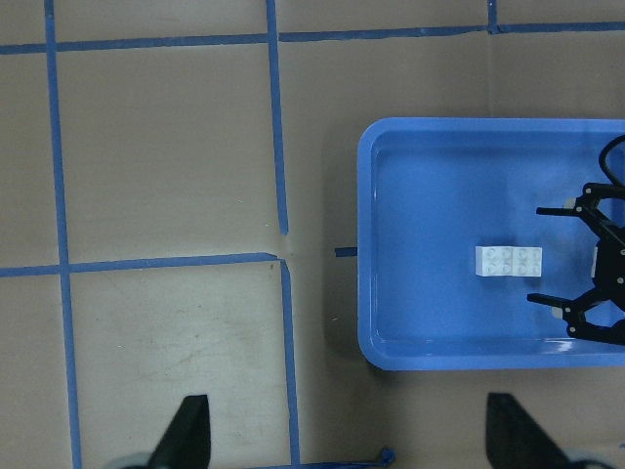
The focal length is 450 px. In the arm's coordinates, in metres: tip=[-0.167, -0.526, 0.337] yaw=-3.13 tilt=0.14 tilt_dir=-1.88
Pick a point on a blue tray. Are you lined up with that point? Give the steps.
Blue tray: pixel (450, 186)
Spot straight below the gripper: (315, 295)
Gap right in the picture ≈ 0.153 m
Gap up in the picture ≈ 0.119 m
Picture right, in the arm's axes = (cos(yaw), sin(yaw)) = (cos(-3.13), sin(-3.13)) = (-1.000, -0.012)
Picture up, in the arm's axes = (-sin(yaw), cos(yaw)) = (0.012, -1.000)
Move = gap right × picture right + gap up × picture up = 0.153 × (-1.000, -0.012) + 0.119 × (0.012, -1.000) = (-0.152, -0.121) m
Target = tip + move = (-0.167, -0.526) + (-0.152, -0.121) = (-0.319, -0.647) m
Distance to move = √((-0.152)² + (-0.121)²) = 0.194 m
Lined up (within 0.02 m)? 0.194 ≥ 0.02, so no
